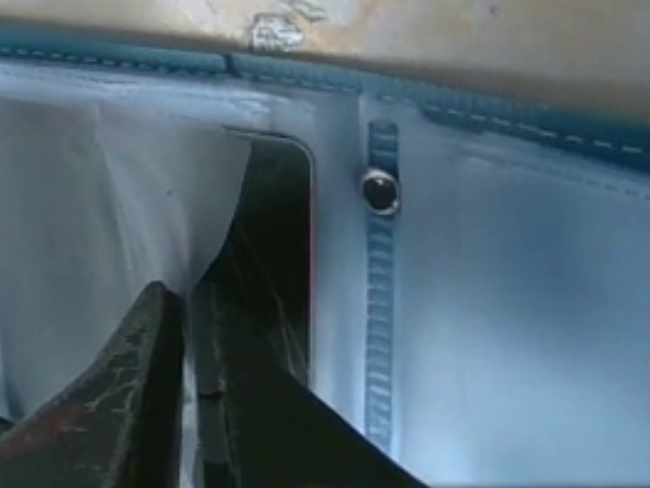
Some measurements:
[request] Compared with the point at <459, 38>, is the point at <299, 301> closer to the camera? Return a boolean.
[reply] false
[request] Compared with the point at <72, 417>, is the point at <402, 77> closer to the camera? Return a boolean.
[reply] false
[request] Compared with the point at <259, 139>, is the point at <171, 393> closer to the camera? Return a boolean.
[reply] true
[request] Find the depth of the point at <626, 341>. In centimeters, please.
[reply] ~13.4 cm
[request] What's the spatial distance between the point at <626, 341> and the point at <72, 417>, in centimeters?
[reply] ~7.1 cm
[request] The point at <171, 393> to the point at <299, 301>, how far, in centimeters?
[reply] ~5.2 cm
